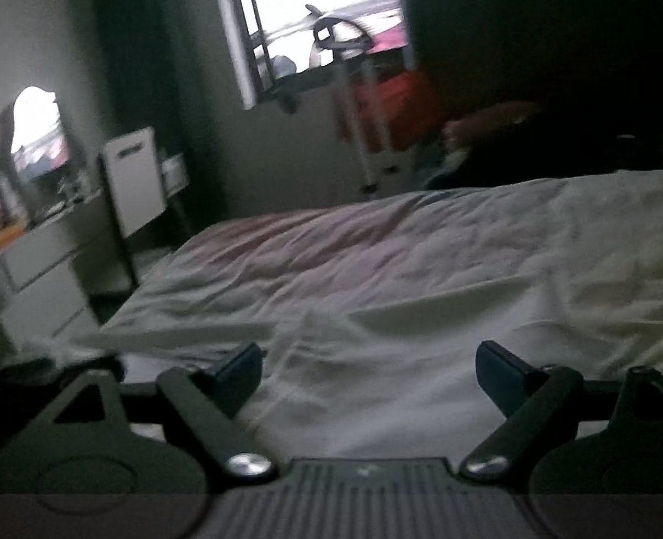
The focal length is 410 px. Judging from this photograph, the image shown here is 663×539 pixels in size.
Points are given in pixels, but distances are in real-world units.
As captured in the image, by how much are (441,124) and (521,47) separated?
17.42 inches

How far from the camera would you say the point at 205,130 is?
6.317 feet

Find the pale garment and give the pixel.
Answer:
[363,404]

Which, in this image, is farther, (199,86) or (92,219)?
(199,86)

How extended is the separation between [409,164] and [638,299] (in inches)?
43.88

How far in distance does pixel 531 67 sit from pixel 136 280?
1.664 metres

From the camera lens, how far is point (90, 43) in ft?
5.536

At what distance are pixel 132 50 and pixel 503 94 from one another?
1.845m

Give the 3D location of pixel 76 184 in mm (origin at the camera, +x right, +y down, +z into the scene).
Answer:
(-1151, -362, 1527)

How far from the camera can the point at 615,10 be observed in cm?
97.1

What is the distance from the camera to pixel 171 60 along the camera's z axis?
5.776ft

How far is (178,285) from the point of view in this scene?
2.011 ft

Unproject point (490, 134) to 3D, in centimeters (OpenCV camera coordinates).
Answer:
(49.6, -42.9, 116.3)

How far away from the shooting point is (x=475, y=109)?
1.363 metres

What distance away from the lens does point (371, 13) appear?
1.591 m

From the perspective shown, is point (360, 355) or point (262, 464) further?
point (360, 355)

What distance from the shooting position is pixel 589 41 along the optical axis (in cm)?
107.4

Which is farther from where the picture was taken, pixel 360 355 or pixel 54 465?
pixel 360 355
